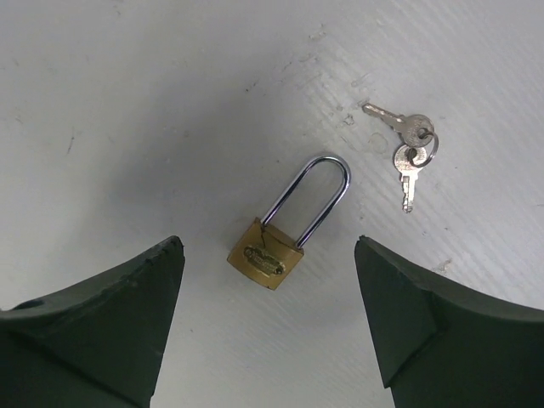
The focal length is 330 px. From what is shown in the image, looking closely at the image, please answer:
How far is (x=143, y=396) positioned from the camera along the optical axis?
0.10m

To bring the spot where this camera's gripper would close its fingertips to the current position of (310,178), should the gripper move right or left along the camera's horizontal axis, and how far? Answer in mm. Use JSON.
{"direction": "right", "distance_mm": 19}

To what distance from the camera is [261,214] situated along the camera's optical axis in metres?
0.17

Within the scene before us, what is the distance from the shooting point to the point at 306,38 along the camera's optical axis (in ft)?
0.46

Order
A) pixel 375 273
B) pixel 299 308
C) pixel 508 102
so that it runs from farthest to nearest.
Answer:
pixel 299 308
pixel 508 102
pixel 375 273

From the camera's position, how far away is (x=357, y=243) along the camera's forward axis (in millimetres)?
164

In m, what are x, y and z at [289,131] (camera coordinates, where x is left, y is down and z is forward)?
(-0.007, -0.035, 0.153)

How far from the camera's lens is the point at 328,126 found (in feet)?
0.50

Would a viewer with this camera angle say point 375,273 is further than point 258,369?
No

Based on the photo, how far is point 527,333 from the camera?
0.05 m

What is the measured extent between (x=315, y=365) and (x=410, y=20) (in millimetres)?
185

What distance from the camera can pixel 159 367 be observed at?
12.0 cm

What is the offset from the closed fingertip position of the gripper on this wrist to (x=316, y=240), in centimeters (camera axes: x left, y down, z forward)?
(-2.4, 0.0, 2.1)

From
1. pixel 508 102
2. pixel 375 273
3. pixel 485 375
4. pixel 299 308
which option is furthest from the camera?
pixel 299 308

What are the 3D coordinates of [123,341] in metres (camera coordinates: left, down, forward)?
(0.041, 0.037, 0.090)

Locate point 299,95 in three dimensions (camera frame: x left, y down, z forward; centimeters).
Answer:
(-1.2, -5.0, 14.8)

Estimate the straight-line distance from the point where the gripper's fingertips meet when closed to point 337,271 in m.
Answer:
0.05

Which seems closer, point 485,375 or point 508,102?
point 485,375

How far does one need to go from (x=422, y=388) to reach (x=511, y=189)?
4.73 inches

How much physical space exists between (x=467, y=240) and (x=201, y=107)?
0.483 ft

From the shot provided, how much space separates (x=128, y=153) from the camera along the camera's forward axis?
0.16 m

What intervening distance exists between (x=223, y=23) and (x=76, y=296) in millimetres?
119

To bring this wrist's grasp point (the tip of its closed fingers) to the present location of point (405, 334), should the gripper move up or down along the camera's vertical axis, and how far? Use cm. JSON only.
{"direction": "down", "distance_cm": 2.0}

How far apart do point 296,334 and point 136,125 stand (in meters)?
0.14

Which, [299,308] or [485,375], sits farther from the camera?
[299,308]

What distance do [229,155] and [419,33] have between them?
0.322 ft

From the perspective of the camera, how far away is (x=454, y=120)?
0.491 feet
